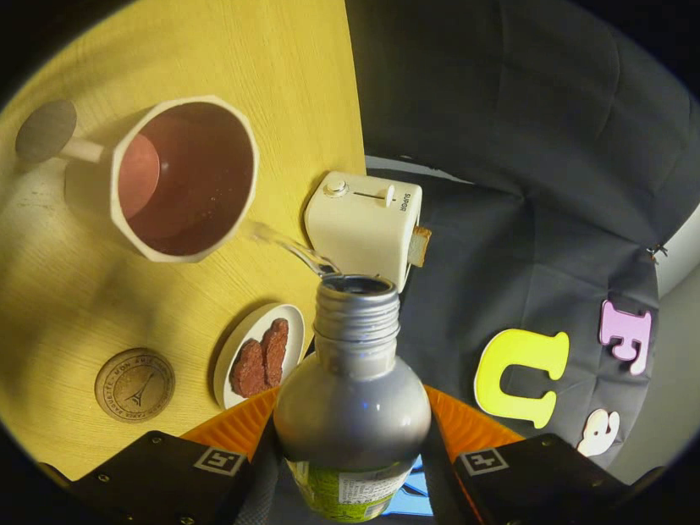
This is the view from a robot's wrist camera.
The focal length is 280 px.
Operator: Which is the more faraway one, the spot at x=366, y=187 or the white dish?
Robot: spot at x=366, y=187
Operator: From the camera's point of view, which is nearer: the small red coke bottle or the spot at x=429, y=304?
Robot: Can't see any small red coke bottle
Operator: Estimate the real-world distance between the spot at x=294, y=238 and the round cork coaster at x=135, y=385. I need it in cm. Digits only.
Robot: 32.2
